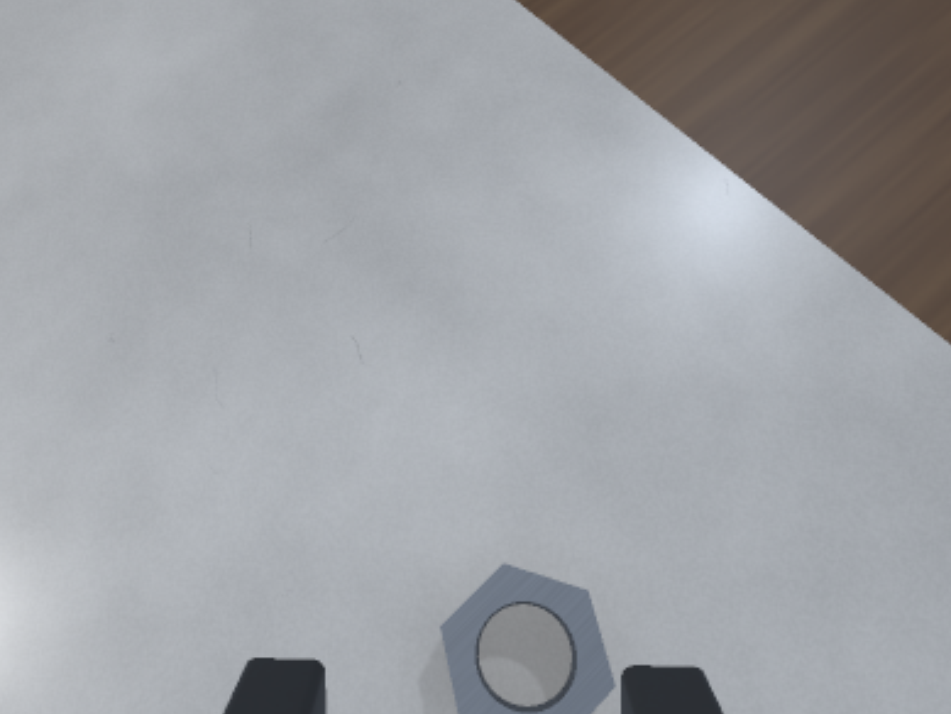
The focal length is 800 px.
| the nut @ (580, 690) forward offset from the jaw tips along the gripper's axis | 3.1 cm. |
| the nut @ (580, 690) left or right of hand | Right. |
